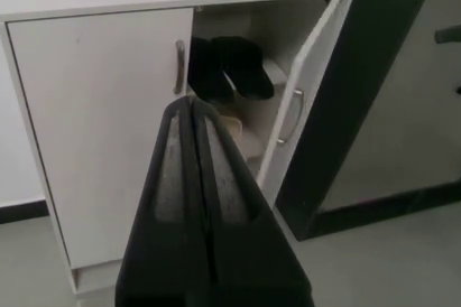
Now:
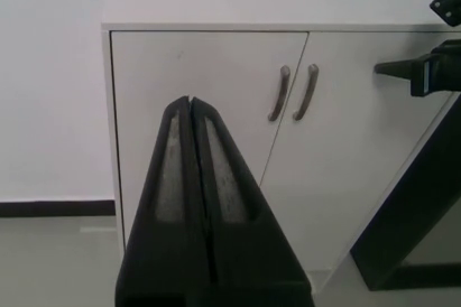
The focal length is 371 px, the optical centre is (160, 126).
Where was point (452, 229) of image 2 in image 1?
[354, 173]
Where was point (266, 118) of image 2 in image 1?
[172, 91]
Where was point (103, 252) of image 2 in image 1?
[47, 251]
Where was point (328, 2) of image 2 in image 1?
out of view
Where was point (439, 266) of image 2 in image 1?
[352, 209]
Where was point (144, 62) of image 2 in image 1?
[44, 49]
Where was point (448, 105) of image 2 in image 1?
[325, 62]
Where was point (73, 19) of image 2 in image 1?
out of view
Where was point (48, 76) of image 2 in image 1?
out of view
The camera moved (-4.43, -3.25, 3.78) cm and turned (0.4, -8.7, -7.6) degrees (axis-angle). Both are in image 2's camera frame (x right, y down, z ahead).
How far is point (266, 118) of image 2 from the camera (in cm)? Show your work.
Match in image 1: (172, 91)
Lens distortion: small
Corrected for the turn = (172, 91) rotated by (-0.4, 8.7, 7.6) degrees = (233, 99)
Shift in x = 233 - 266 = -33 px
Pixels from centre = 233 - 160 = 73 px
Depth = (focal length * move right - pixels from centre * move ahead) / shift = (371 * (-4.43) - 73 * 3.78) / (-33) = (-1643.53 - 275.94) / (-33) = -1919.47 / (-33) = 58.2 cm
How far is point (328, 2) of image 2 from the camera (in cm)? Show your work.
Match in image 1: out of view, so can't triangulate
Depth ~ 53.3 cm
